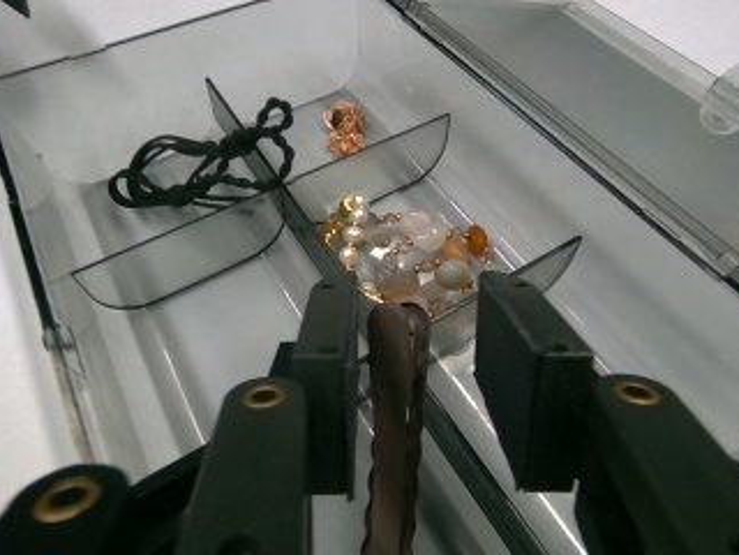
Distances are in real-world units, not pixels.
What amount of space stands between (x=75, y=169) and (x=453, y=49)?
0.428 feet

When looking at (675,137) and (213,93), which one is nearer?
(213,93)

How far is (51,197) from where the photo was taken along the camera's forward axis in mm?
161

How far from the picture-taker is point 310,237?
0.470 feet

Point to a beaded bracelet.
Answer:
(407, 248)

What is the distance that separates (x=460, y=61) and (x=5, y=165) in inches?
4.86

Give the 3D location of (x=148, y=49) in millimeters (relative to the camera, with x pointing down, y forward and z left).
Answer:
(-70, 154, 68)

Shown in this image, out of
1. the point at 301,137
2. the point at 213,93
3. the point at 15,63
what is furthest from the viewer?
the point at 15,63

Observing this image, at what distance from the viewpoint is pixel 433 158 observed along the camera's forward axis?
0.558 feet

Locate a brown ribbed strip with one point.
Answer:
[396, 391]

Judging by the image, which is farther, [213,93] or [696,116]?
[696,116]

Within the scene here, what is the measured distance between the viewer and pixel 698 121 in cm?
19.6

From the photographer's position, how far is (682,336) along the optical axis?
0.14 meters

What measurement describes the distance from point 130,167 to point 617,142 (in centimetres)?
17.8

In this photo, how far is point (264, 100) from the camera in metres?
0.19

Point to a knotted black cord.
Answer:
(199,163)

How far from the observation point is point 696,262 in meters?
0.11

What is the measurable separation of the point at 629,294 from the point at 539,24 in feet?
0.50

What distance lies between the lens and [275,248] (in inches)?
6.28

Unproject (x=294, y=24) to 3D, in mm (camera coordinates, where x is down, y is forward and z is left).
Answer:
(-87, 173, 26)
